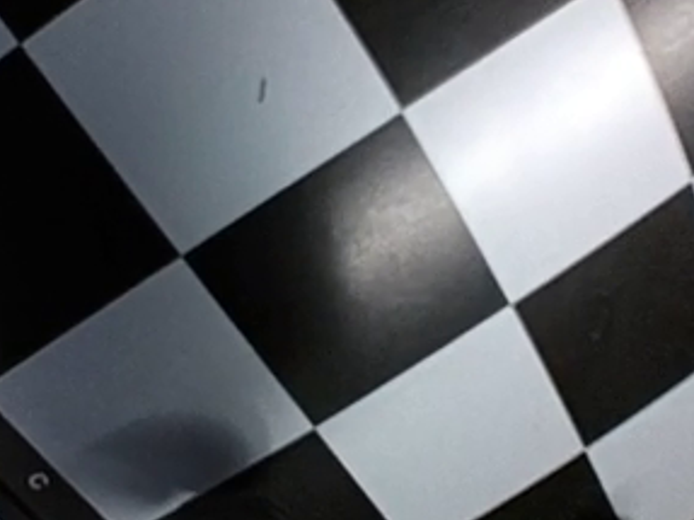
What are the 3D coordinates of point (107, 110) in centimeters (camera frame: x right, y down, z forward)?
(-2.7, -1.7, 8.9)

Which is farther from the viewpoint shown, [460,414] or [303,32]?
[460,414]

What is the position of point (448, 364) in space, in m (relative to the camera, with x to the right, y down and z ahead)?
(0.014, 0.014, 0.112)

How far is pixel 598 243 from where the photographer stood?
11.0 cm

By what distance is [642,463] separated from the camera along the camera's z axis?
12.9 cm

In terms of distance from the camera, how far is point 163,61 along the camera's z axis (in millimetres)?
88

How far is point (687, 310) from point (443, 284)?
0.135 feet

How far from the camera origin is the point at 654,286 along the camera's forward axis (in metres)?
0.12

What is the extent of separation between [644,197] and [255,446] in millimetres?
63

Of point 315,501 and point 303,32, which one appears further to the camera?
point 315,501

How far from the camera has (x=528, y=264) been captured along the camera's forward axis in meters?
0.11

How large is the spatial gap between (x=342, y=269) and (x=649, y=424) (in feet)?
0.20

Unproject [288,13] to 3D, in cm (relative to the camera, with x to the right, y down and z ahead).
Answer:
(-0.6, -2.7, 8.9)

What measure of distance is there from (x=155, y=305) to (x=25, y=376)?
0.02 meters

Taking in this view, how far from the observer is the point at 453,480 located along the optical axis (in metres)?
0.12

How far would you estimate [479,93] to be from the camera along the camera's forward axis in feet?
0.32

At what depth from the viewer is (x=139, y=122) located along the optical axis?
0.296 feet

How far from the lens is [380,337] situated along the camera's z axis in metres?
0.11

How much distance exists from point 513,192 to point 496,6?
0.02 m

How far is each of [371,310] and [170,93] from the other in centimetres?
3.8

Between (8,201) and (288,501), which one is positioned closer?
(8,201)
